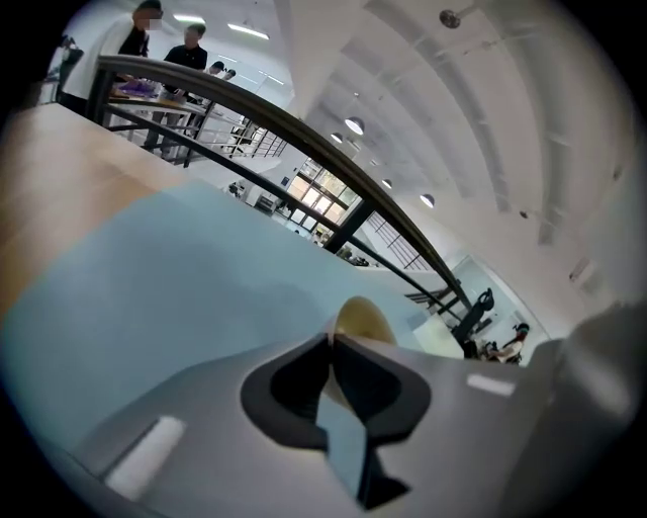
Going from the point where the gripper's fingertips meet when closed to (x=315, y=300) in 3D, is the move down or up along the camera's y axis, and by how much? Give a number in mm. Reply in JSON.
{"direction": "down", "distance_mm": 35}

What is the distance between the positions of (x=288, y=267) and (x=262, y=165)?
5.483m

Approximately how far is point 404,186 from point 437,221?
2714 millimetres

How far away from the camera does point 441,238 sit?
470.4 centimetres

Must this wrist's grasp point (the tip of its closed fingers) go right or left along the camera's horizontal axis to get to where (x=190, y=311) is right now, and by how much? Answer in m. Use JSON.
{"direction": "left", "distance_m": 0.183}

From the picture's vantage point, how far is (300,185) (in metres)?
7.645

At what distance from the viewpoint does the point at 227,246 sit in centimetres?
25.9

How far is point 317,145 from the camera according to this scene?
431 mm

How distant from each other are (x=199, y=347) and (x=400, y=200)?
26.667ft

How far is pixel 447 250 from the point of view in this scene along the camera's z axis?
4.436 m

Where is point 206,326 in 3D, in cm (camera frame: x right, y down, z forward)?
(-15.2, 8.5, 15.3)

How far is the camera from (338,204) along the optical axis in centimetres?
854.1

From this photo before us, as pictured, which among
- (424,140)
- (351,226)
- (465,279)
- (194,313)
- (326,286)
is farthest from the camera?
(465,279)

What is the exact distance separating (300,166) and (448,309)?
8.209 m

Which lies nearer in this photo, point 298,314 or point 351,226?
point 298,314

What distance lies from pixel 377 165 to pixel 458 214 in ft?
13.405

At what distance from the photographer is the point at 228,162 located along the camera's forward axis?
0.444 m

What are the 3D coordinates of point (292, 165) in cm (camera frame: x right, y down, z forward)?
(-178.6, -471.3, 694.4)

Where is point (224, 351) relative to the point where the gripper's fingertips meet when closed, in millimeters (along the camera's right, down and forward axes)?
(-133, 60, 38)

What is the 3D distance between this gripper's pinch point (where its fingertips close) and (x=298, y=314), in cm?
16.8

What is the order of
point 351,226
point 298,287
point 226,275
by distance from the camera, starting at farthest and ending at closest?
point 351,226
point 298,287
point 226,275

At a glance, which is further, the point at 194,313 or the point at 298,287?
the point at 298,287

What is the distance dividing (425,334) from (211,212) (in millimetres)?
708

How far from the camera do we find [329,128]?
5466 mm

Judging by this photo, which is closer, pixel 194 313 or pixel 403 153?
pixel 194 313

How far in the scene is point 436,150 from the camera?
342.1 centimetres

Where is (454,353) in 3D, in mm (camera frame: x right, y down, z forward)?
(537, 405, 476)
